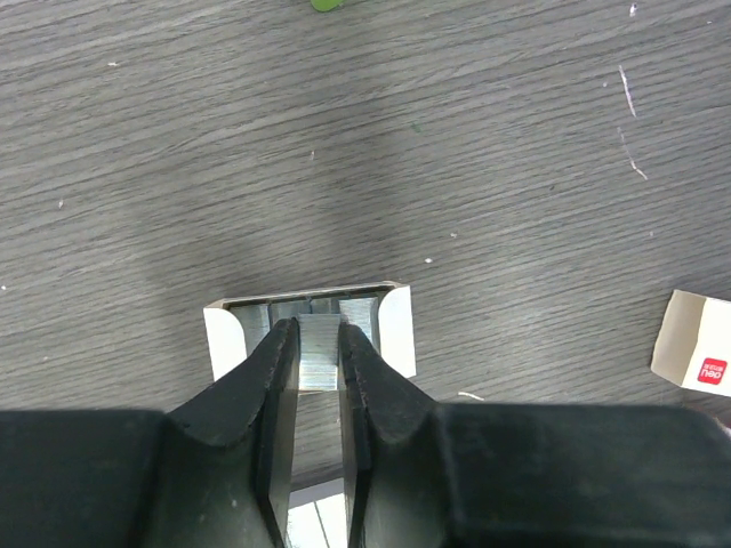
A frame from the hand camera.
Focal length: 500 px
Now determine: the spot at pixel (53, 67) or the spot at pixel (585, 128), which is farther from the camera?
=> The spot at pixel (585, 128).
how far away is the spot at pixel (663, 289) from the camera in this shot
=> 0.182 meters.
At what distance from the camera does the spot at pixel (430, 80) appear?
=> 0.159 meters.
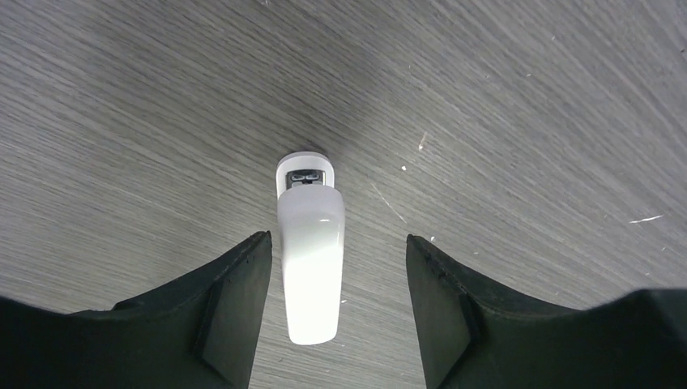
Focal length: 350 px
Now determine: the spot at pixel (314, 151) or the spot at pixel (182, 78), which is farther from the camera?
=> The spot at pixel (314, 151).
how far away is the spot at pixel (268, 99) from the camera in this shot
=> 0.166 meters.
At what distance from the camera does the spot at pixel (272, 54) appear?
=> 0.156 meters.
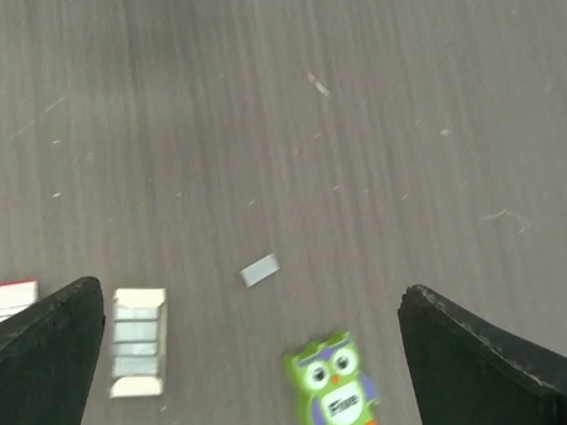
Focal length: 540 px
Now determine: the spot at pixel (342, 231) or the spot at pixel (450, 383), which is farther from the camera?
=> The spot at pixel (342, 231).
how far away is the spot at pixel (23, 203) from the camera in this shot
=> 0.315 meters.
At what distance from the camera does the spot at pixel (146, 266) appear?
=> 0.340 meters.
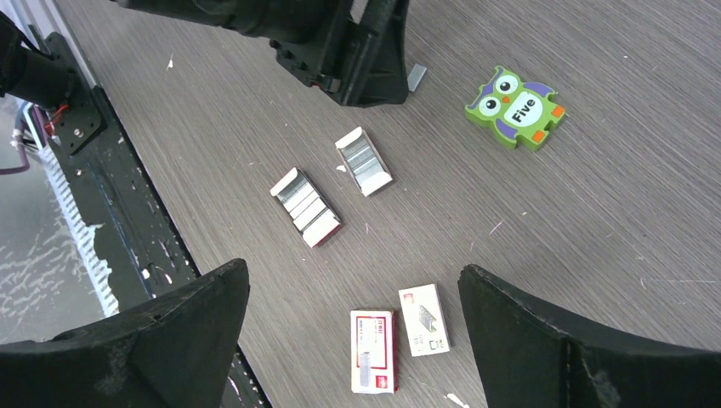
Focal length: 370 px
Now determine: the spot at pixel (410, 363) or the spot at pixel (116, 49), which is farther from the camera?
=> The spot at pixel (116, 49).
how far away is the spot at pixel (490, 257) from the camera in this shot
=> 0.311 meters.
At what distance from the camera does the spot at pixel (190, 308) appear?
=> 0.084 meters.
